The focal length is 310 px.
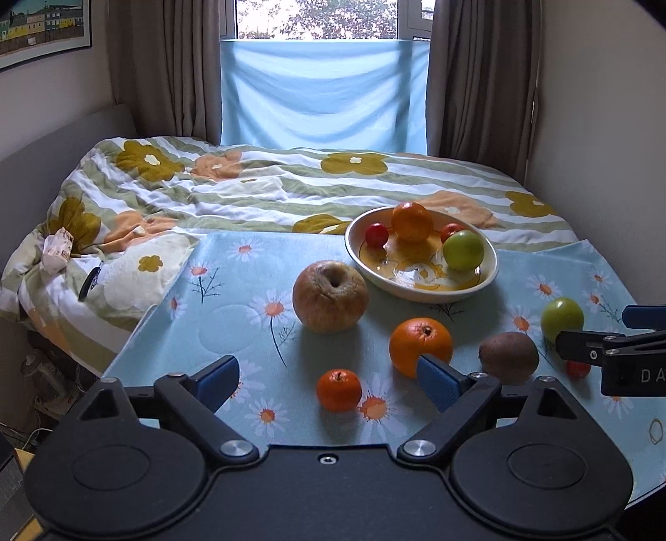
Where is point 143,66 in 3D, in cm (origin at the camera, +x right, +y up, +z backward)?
(-96.6, 116.4, -109.1)

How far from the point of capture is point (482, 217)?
0.857 meters

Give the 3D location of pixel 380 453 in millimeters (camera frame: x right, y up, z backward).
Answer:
(12, -37, -62)

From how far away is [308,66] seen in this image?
1299 mm

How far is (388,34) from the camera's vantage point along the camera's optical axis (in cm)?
117.8

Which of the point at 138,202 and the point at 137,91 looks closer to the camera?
the point at 138,202

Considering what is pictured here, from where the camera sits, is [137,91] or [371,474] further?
[137,91]

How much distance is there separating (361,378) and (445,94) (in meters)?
1.497

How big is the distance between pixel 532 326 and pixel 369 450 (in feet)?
1.110

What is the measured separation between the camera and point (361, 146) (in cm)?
155.0

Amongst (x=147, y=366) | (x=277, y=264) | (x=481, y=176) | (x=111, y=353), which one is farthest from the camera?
(x=481, y=176)

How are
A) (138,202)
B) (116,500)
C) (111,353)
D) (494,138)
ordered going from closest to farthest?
(116,500), (111,353), (138,202), (494,138)

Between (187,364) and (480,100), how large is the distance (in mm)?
1614

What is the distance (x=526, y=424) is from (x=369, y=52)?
1.699 meters

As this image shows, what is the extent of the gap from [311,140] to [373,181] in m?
0.705

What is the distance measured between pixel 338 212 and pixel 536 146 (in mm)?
1130

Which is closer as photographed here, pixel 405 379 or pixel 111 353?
pixel 405 379

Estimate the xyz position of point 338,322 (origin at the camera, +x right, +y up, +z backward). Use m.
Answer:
(0.009, -0.030, -0.277)

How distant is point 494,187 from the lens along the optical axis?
42.02 inches

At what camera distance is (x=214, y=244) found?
0.434 m

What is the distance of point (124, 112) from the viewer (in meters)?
1.200

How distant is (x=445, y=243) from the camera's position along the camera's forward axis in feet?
1.202

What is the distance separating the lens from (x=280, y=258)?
0.410 metres
